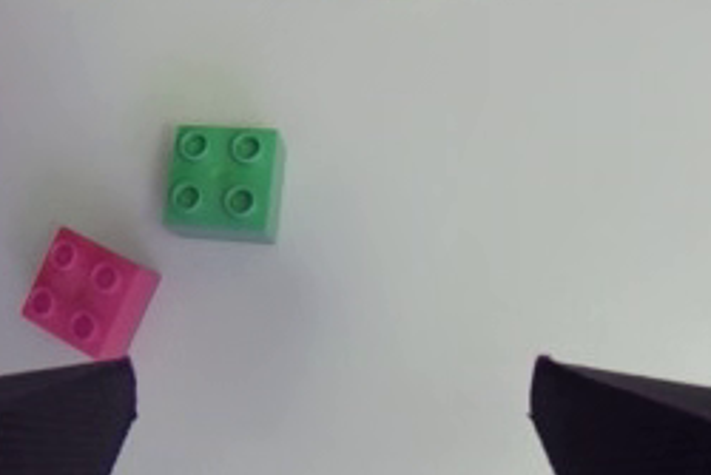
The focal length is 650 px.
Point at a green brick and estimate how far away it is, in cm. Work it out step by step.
Location: (226, 186)
Edge pixels: (169, 180), (280, 186)
Size in the image = √((280 - 169)² + (186 - 180)²) = 111 px
True size ≈ 3.4 cm
Depth = focal length × true size / size in the image = 650 × 3.4 / 111 = 19.9 cm
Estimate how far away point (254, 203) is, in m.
0.183
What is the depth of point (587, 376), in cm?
8.6
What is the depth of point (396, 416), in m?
0.187
